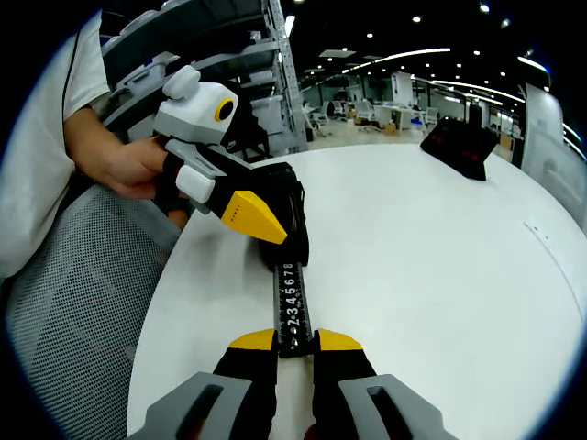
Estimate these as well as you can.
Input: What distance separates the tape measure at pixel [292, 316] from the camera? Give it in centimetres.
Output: Around 12.0 cm
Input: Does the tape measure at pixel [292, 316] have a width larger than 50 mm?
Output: No
